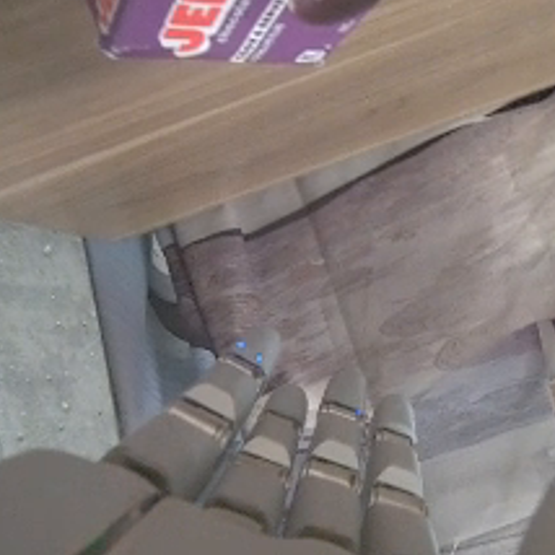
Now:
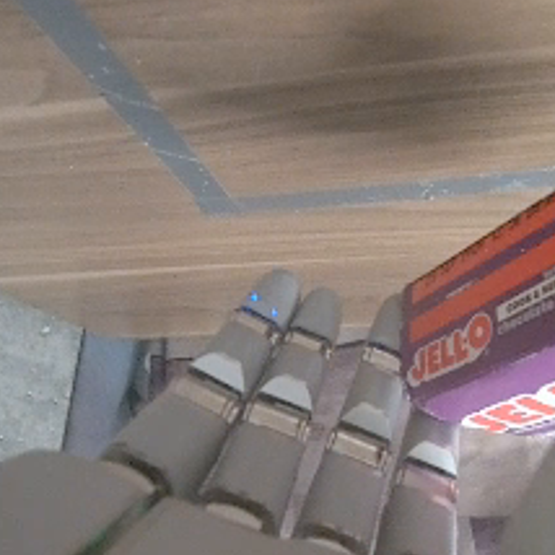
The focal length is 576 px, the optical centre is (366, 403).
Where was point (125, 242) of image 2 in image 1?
[128, 99]
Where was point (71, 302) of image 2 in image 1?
[62, 206]
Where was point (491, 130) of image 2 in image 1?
out of view
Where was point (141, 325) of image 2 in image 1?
[143, 214]
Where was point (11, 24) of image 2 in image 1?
out of view
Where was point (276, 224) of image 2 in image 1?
hidden
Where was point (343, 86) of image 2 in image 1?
out of view
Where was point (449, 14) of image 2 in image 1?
out of view
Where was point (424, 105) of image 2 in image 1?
out of view
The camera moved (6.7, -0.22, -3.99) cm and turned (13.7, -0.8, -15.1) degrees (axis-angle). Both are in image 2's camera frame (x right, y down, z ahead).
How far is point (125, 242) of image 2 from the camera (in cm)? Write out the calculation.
Match in image 1: (128, 99)
Lens distortion: small, but non-square pixels can throw off triangulation
Depth ≈ 36.2 cm
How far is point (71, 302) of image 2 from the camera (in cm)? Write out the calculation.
Match in image 1: (62, 206)
Lens distortion: small, but non-square pixels can throw off triangulation
Depth ≈ 47.0 cm
